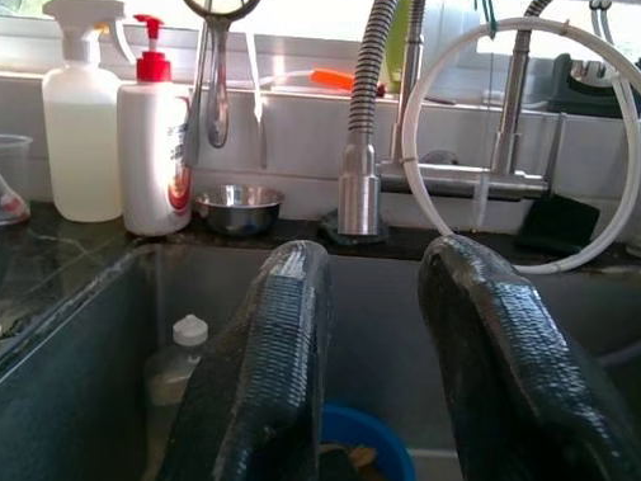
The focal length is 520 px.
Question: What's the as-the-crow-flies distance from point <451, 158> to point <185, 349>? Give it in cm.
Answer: 30.9 cm

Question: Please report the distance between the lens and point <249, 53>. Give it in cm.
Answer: 47.7 cm

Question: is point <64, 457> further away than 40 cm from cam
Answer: no

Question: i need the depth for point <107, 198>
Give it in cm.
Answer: 46.9 cm

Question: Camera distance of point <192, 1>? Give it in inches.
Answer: 17.8 in

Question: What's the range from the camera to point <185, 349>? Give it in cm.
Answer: 44.6 cm

